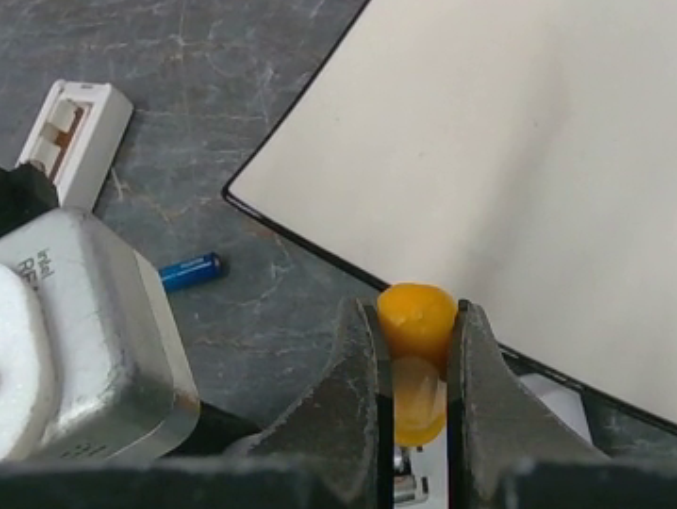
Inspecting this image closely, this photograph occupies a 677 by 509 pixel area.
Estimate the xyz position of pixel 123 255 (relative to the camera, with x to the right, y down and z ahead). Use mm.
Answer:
(-38, 0, 138)

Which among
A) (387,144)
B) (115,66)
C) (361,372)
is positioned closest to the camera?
(361,372)

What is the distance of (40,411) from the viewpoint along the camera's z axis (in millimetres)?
113

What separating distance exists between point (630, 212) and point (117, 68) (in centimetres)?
26.7

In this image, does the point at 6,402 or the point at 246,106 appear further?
the point at 246,106

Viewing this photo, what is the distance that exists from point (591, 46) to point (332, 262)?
0.454ft

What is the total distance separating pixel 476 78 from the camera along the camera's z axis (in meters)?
0.304

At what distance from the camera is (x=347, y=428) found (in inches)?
3.63

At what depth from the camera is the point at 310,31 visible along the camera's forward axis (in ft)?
1.170

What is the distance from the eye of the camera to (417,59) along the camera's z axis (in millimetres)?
315

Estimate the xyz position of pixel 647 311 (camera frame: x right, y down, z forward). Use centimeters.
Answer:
(10.6, 2.0, 24.3)

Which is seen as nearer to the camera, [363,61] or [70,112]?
[363,61]

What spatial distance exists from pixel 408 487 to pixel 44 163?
223 millimetres

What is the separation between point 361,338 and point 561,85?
19.9 cm

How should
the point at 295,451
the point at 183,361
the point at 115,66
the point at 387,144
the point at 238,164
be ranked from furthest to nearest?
the point at 115,66
the point at 238,164
the point at 387,144
the point at 183,361
the point at 295,451

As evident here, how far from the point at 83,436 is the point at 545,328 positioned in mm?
177

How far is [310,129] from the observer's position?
315 millimetres

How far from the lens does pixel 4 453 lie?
0.111 metres

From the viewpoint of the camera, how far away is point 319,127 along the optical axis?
31.4cm

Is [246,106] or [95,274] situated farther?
[246,106]

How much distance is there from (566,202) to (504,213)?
24mm

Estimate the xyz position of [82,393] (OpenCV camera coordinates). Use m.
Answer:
(-0.038, 0.021, 0.116)

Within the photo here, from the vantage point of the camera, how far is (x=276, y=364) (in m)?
0.299
